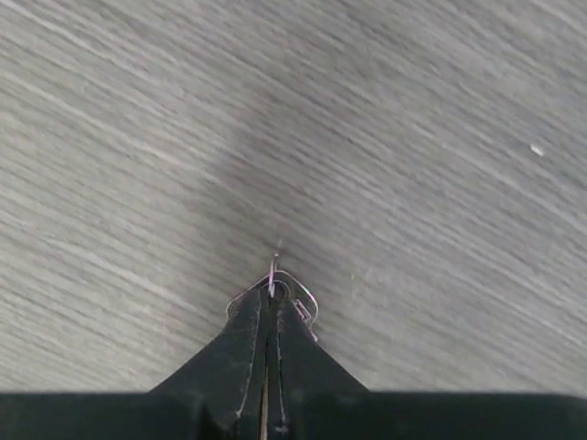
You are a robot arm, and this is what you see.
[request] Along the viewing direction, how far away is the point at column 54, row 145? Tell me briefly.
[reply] Approximately 143 millimeters.
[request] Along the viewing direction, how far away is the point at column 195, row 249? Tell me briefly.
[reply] Approximately 150 millimeters.
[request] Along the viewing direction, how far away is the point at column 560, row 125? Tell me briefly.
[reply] Approximately 151 millimeters.
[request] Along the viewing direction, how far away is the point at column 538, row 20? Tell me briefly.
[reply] Approximately 146 millimeters.
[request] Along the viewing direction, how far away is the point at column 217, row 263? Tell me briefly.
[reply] Approximately 151 millimeters.
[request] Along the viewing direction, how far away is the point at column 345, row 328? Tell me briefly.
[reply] Approximately 157 millimeters.
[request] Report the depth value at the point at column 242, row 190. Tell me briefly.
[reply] 148 millimeters or so.
